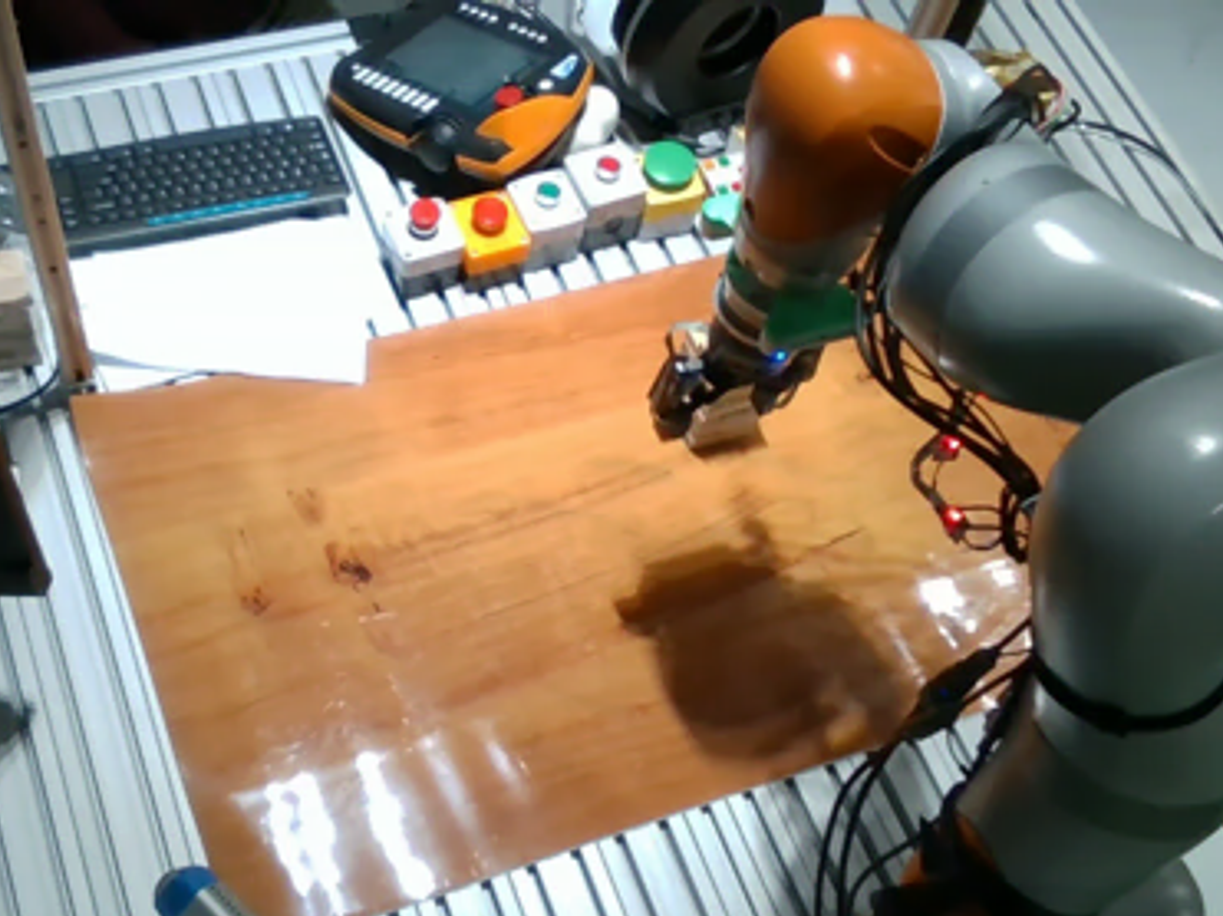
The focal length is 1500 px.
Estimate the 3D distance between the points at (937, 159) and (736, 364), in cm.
26.1
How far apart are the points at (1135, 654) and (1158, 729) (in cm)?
7.2
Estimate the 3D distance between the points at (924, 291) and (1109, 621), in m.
0.240
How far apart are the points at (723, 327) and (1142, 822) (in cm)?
52.3
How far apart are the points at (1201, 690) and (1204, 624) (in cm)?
5.9
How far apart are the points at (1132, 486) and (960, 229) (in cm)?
21.8
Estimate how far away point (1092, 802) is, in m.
0.859
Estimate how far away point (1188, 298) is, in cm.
79.9
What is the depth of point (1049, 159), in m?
0.875
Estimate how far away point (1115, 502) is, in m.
0.713
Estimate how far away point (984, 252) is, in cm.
84.0
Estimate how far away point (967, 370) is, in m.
0.868
